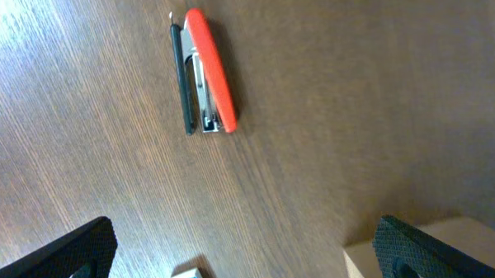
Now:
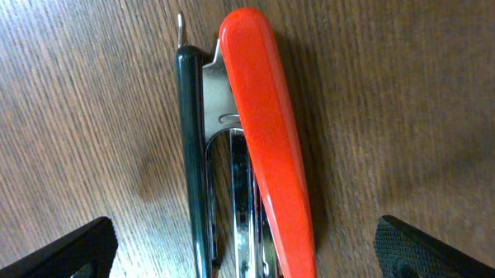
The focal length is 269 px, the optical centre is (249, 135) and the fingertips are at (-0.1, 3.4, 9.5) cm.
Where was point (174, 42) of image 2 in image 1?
[167, 25]
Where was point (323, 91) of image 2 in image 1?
[231, 41]
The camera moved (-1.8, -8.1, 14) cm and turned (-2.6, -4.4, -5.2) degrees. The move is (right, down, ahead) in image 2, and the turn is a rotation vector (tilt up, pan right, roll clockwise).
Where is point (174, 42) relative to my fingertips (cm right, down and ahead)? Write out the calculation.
In image 1: (167, 25)
Lens distortion: small, but there's too little parallax to triangulate reliably
Estimated depth ≈ 10.0 cm
Right of the camera = (x − centre x) × depth / focal length = (174 − 249) × 10.0 / 269 = -2.8 cm
Down from the camera = (y − centre y) × depth / focal length = (42 − 135) × 10.0 / 269 = -3.5 cm
From the fingertips = (right, down, depth) − fingertips = (-2.8, -3.5, 10.0) − (-0.1, 3.4, 9.5) = (-2.7, -6.9, 0.5) cm
Would closing now pinch that exact spot? no
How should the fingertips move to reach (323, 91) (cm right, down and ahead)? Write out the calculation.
In image 1: (231, 41)
Lens distortion: small
Corrected for the turn = (231, 41) rotated by (2.6, 4.4, 5.2) degrees = (261, 27)
Parallax in y = 27 − 91 = -64 px
Pixels from centre = 27 − 135 = -108 px
Depth = (focal length × move down − pixels from centre × move ahead) / parallax = (269 × (-8.1) − (-108) × 14) / (-64) = (-2178.9 − (-1512)) / (-64) = -666.9 / (-64) = 10.4 cm
Right of the camera = (x − centre x) × depth / focal length = (323 − 249) × 10.4 / 269 = 2.9 cm
Down from the camera = (y − centre y) × depth / focal length = (91 − 135) × 10.4 / 269 = -1.7 cm
From the fingertips = (right, down, depth) − fingertips = (2.9, -1.7, 10.4) − (-0.1, 3.4, 9.5) = (3.0, -5.1, 0.9) cm
Would closing now pinch that exact spot? no
